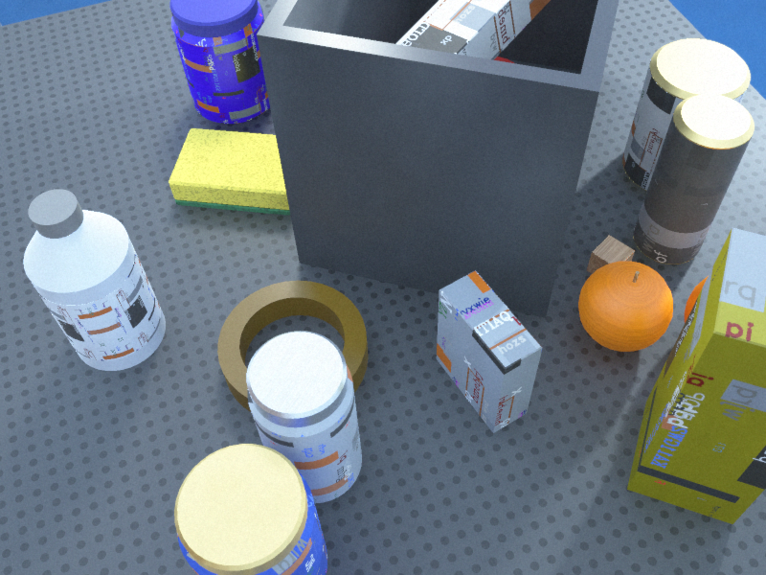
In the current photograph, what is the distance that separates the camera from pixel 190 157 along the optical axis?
688 mm

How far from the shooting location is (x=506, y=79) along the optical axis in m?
0.449

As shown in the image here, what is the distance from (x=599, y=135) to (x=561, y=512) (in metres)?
0.357

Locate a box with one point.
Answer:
[712, 395]

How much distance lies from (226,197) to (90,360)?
17.5 cm

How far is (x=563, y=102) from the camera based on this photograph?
450 millimetres

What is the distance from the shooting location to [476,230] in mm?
558

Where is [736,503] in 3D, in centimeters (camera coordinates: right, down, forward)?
(21.7, 13.2, 49.5)

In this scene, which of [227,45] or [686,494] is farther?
[227,45]

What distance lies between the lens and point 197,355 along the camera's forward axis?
23.85 inches

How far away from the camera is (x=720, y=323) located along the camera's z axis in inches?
15.01

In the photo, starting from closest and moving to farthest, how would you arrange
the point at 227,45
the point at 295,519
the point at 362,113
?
the point at 295,519 → the point at 362,113 → the point at 227,45

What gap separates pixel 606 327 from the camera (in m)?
0.561

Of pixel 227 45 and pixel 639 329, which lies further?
pixel 227 45

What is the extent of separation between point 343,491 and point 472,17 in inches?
13.80

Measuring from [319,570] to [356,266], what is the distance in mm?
242

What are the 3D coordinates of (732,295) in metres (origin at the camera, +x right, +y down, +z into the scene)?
(0.169, 0.004, 0.390)

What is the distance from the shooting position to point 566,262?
25.44 inches
